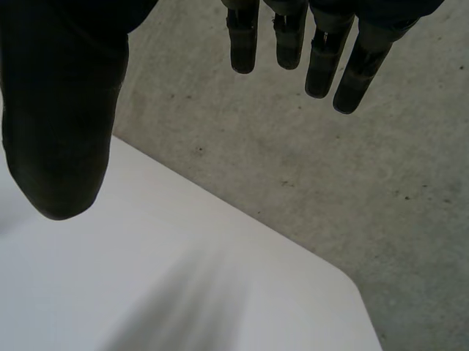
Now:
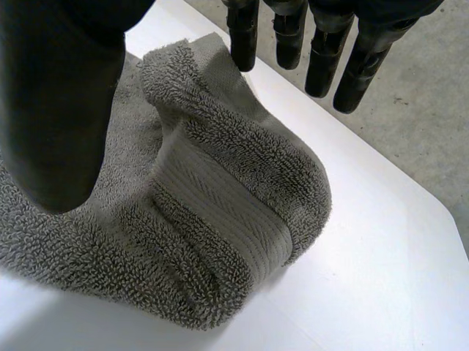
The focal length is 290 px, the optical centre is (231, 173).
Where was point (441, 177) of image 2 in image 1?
[338, 248]
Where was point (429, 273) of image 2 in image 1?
out of view
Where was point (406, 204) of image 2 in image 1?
[310, 291]
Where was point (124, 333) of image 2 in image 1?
out of view
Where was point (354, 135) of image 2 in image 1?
[253, 221]
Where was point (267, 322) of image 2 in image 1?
out of view
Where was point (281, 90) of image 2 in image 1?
[172, 189]
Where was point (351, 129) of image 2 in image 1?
[250, 215]
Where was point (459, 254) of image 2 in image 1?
[368, 333]
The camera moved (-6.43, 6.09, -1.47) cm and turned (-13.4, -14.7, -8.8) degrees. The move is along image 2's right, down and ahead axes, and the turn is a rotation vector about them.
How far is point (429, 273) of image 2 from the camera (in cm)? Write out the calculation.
Same point in image 1: out of view, so can't triangulate
Depth by eye ≈ 35.3 cm
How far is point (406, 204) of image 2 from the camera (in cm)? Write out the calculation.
Same point in image 1: (310, 291)
Lens distortion: small
Corrected for the turn = (310, 291) rotated by (13.4, 14.7, 8.8) degrees = (373, 242)
Disparity in y = 242 - 204 = 38 px
Pixels from centre = 242 - 173 = 69 px
Depth = (focal length × move down - pixels from centre × move ahead) / disparity = (290 × 6.09 - 69 × (-1.47)) / 38 = (1766.1 - (-101.43)) / 38 = 1867.53 / 38 = 49.1 cm
